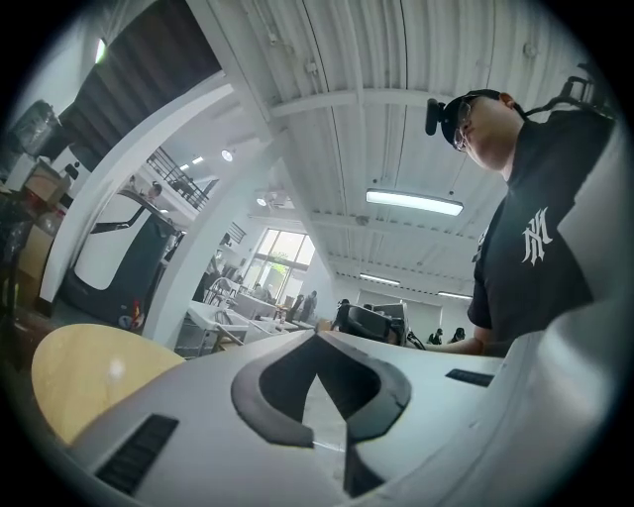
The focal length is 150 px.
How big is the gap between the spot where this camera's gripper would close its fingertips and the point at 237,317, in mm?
1640

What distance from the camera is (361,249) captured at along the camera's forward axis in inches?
138.84

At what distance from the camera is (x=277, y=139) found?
137.1 centimetres

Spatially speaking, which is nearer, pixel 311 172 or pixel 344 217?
pixel 311 172

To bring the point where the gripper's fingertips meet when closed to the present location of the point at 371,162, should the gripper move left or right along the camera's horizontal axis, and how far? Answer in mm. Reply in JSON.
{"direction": "right", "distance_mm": 623}

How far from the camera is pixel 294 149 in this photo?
1.651 m

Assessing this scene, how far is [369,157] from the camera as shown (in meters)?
1.503

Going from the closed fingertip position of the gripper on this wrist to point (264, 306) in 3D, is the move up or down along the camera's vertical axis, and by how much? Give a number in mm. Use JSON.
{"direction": "down", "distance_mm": 841}

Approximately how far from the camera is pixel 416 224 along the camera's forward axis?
216.6cm

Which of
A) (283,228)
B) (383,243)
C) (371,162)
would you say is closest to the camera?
(371,162)

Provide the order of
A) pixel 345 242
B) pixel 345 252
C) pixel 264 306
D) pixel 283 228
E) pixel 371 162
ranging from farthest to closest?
pixel 283 228
pixel 345 252
pixel 345 242
pixel 264 306
pixel 371 162

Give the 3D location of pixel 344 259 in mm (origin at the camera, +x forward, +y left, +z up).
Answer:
(4198, -733, -123)

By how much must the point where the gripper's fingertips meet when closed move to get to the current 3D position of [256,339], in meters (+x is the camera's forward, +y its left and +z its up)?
(0.939, 0.500, -0.609)

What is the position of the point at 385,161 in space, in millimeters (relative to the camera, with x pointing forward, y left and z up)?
(1477, -775, 1080)

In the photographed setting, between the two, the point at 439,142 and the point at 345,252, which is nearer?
the point at 439,142

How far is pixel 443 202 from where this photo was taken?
1295 mm

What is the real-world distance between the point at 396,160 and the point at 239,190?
1661mm

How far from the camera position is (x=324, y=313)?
4.444 meters

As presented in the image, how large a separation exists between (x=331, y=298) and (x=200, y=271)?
12.825ft

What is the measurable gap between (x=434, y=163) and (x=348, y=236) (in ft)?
6.945

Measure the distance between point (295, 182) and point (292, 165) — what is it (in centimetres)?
24.7

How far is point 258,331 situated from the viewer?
1.060 metres

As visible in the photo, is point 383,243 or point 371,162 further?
point 383,243

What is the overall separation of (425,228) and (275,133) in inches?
100.16

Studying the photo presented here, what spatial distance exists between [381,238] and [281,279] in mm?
3143

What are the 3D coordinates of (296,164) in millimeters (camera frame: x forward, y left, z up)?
(1853, 295, 1241)

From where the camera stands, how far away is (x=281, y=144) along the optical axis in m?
1.443
